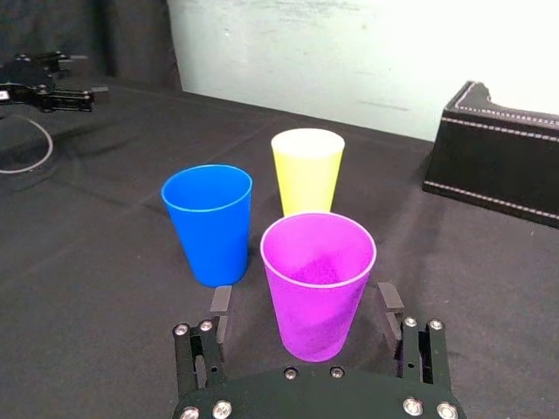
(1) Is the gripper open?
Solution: Yes, its fingers are apart.
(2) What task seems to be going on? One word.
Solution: Grasping
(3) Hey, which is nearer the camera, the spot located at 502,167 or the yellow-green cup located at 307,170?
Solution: the yellow-green cup
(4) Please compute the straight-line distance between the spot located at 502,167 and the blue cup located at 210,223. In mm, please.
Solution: 284 millimeters
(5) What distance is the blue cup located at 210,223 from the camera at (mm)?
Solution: 223 millimeters
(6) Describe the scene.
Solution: Three plastic cups, one blue, one yellow and one purple, stand on a dark cloth-covered surface. A black gripper is open around the purple cup in front, and a black object with pale stitching sits to the right. Another black mechanical device with a pale cable is at the left, and a pale panel stands behind.
